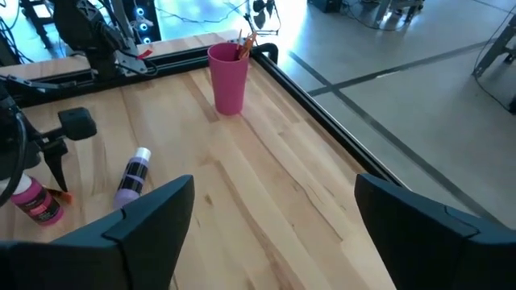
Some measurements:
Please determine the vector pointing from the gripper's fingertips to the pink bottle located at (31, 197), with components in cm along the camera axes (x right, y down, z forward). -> (-29.6, 5.2, 21.9)
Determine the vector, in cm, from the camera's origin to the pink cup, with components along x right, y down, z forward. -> (-5.0, -13.3, 46.8)
